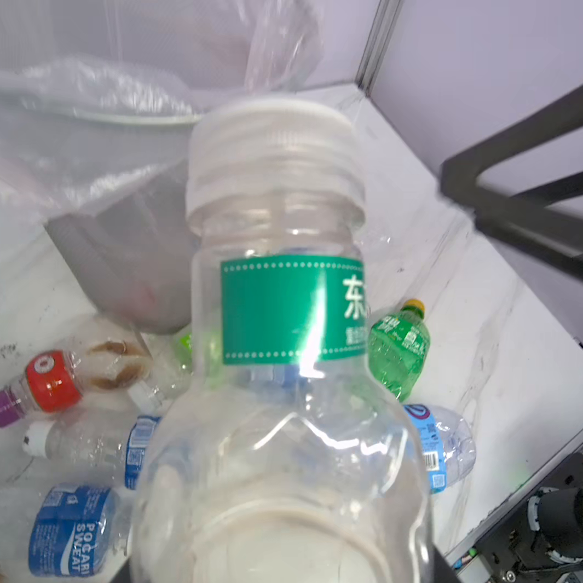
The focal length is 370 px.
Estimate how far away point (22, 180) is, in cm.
20.2
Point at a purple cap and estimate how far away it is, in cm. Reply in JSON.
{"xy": [4, 410], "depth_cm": 33.6}
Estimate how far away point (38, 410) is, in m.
0.35
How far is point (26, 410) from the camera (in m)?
0.35
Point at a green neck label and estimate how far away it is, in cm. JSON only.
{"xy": [293, 298], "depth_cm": 6.8}
